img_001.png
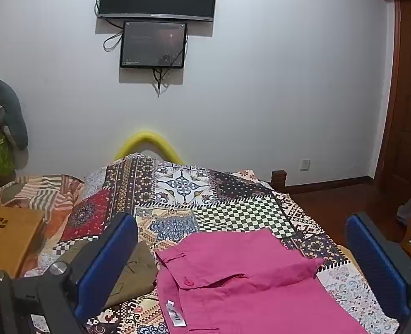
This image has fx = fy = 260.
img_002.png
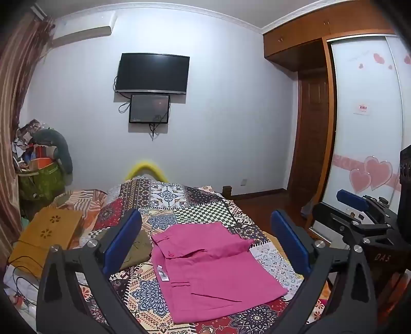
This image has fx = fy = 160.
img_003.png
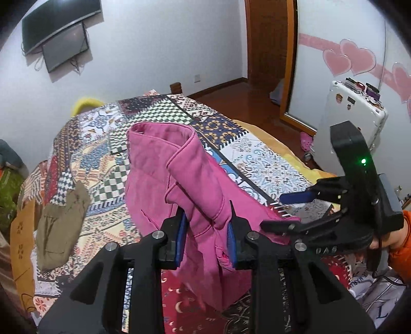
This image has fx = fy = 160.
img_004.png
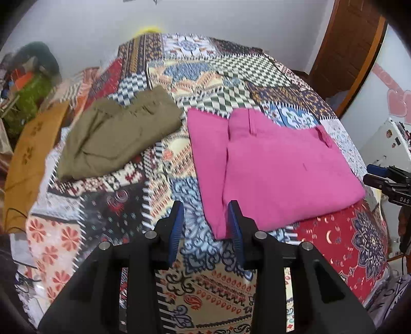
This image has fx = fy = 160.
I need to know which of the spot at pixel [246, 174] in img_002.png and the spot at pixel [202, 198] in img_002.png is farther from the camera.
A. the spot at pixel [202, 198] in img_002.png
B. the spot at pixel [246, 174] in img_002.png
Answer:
B. the spot at pixel [246, 174] in img_002.png
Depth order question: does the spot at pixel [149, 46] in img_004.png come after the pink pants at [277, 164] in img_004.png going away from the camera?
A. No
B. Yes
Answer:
B. Yes
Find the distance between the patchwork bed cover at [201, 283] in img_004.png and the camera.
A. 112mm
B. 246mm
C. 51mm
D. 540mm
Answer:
A. 112mm
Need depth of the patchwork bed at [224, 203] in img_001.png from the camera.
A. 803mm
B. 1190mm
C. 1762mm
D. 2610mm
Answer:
A. 803mm
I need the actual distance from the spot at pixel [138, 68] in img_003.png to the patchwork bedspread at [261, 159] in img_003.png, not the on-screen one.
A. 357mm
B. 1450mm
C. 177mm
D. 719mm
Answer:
B. 1450mm
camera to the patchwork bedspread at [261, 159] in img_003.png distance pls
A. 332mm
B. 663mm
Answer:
A. 332mm
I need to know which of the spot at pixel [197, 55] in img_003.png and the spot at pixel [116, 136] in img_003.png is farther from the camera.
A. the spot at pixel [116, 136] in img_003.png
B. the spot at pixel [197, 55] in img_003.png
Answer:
B. the spot at pixel [197, 55] in img_003.png
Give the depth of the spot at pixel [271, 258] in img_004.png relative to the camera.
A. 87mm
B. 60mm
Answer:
B. 60mm
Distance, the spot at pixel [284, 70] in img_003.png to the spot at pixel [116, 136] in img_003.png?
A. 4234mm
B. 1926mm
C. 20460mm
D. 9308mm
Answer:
B. 1926mm
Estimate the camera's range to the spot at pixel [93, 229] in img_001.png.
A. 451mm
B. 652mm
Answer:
B. 652mm
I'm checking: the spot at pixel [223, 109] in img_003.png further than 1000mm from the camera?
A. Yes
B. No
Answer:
A. Yes
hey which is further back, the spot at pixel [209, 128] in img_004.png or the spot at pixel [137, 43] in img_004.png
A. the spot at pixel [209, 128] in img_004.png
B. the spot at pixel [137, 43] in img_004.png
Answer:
B. the spot at pixel [137, 43] in img_004.png
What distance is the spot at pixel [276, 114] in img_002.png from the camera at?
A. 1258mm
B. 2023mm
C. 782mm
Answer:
B. 2023mm
